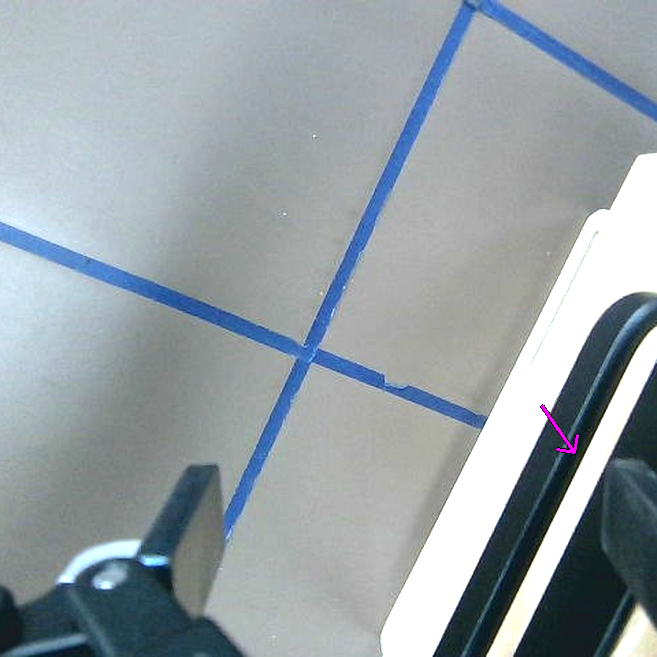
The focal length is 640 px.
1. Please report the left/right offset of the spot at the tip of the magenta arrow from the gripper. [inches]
1.8 inches to the right
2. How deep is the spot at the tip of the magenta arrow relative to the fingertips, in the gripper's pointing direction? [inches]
0.8 inches
